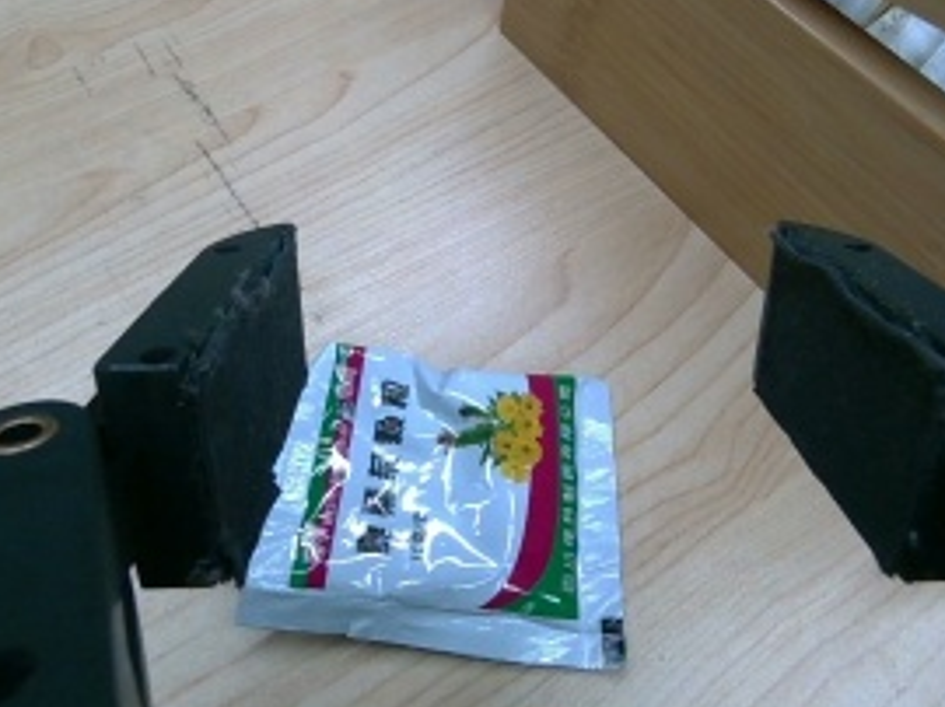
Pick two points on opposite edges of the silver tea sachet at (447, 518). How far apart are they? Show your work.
Physical size ≈ 6.2 cm
Opposite edges: (429, 648), (468, 370)
Size in pixels = sqrt((468 - 429)^2 + (648 - 370)^2) = 281 px
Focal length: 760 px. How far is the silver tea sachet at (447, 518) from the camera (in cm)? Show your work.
Depth = focal length * physical size / size in pixels = 760 * 6.2 / 281 = 16.8 cm
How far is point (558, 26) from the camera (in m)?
0.242
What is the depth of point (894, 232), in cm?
17.7
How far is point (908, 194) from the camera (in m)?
0.170
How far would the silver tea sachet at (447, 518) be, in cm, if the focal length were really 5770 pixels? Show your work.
Depth = focal length * physical size / size in pixels = 5770 * 6.2 / 281 = 127.3 cm
